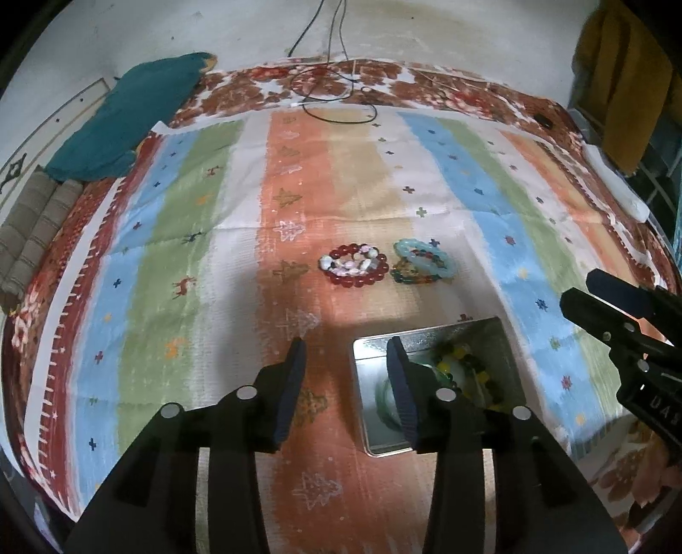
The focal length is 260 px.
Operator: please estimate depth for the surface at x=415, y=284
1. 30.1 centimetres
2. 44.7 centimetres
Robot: 1. 30.1 centimetres
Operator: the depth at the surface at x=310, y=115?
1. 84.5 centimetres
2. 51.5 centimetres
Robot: 2. 51.5 centimetres
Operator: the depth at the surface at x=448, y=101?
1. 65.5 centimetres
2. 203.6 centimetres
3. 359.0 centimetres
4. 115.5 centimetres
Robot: 1. 65.5 centimetres
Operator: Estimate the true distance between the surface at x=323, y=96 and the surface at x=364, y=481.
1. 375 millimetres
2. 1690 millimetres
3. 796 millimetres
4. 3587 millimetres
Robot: 3. 796 millimetres
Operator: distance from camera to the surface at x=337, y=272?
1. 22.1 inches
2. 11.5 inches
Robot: 2. 11.5 inches
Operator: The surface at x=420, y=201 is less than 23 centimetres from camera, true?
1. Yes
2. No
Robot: 2. No
